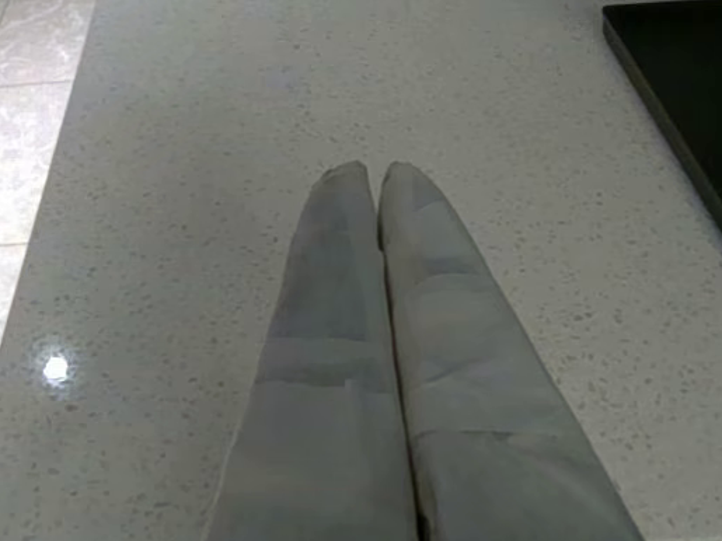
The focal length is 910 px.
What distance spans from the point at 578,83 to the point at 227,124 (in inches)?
8.47

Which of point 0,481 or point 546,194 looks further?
point 546,194

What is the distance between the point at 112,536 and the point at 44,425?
6.6cm

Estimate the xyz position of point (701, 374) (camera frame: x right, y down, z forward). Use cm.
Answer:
(14.3, 4.4, 39.8)

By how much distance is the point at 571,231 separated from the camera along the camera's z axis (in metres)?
0.466

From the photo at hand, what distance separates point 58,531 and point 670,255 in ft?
1.004

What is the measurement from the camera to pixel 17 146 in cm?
205.5

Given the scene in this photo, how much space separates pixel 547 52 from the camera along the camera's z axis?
59.5cm

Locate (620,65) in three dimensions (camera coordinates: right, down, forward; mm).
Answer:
(161, -128, 579)

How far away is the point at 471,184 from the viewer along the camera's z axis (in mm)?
497

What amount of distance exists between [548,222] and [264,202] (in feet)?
0.485

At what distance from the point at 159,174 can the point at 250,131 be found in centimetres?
6.3

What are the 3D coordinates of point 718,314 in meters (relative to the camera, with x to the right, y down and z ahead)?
(0.160, 0.020, 0.424)

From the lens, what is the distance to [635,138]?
0.524 meters

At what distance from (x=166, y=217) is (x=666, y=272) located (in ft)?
0.828

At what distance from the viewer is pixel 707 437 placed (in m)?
0.374

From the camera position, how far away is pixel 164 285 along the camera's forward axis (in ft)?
1.450

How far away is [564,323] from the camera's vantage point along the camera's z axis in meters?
0.420

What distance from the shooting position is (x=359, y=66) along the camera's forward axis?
58.7cm
